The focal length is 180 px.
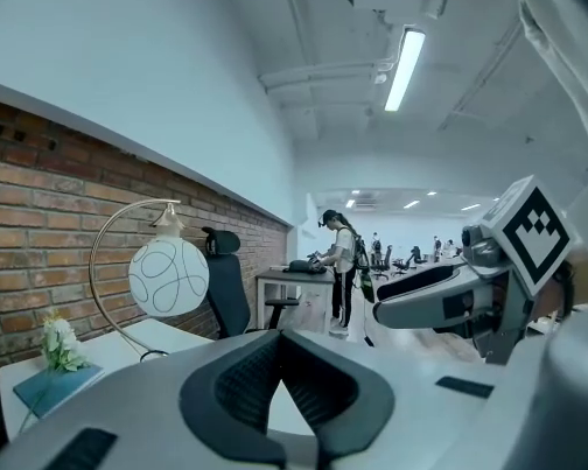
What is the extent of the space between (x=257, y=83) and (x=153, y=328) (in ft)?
6.851

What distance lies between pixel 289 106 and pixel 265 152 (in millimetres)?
1193

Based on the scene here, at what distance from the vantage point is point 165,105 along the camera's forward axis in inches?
20.86

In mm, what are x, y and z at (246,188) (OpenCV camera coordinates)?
(-358, -362, 1304)

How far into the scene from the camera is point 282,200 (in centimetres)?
235.4

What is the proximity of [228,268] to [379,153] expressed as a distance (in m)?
3.276

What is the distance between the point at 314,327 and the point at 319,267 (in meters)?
0.902

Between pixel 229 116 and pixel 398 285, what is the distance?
4.318 feet

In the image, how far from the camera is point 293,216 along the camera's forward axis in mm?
3029

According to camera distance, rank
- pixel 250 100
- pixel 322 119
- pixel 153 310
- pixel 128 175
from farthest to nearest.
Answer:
pixel 322 119 → pixel 250 100 → pixel 128 175 → pixel 153 310

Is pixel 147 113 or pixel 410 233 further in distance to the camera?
pixel 410 233

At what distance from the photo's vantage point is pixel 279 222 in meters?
2.618

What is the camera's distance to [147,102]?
44.8 cm

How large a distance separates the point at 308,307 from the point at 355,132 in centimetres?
333.3

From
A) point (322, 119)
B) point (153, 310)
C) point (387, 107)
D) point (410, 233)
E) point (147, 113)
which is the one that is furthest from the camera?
point (410, 233)

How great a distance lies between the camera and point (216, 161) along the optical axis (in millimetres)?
922

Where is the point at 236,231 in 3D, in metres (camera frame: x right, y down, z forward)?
(-0.475, -0.032, 1.403)

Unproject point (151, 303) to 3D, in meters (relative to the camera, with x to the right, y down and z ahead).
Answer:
(-0.197, 0.094, 0.188)

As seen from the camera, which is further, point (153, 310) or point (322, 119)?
point (322, 119)

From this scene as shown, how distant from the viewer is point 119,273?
1.572ft

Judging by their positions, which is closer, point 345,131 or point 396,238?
point 345,131

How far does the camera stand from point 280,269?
7.150 ft

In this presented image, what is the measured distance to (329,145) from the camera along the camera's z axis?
10.278 feet
